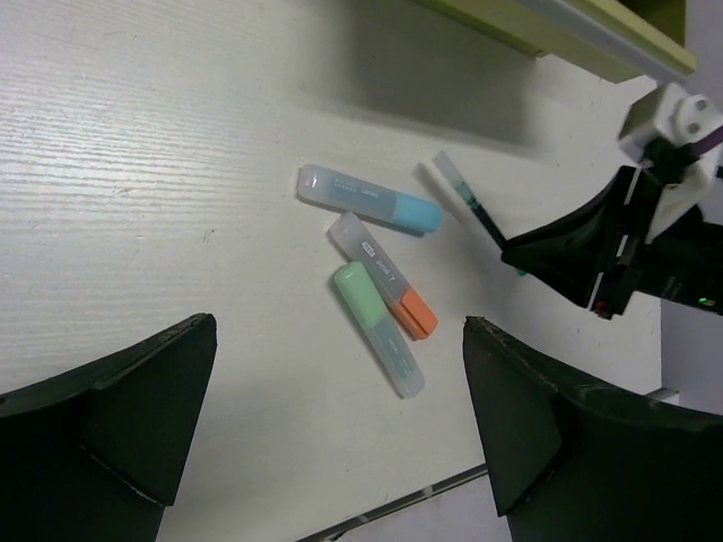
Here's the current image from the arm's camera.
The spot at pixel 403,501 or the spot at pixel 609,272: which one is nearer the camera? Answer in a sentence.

The spot at pixel 609,272 is in front.

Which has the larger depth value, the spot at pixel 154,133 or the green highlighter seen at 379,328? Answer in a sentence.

The green highlighter seen at 379,328 lies farther out.

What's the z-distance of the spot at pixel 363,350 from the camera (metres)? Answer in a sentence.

It's 0.326 m away.

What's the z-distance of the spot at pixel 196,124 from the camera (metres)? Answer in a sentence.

The spot at pixel 196,124 sits about 0.256 m away.

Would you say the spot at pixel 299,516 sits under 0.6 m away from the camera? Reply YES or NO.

YES

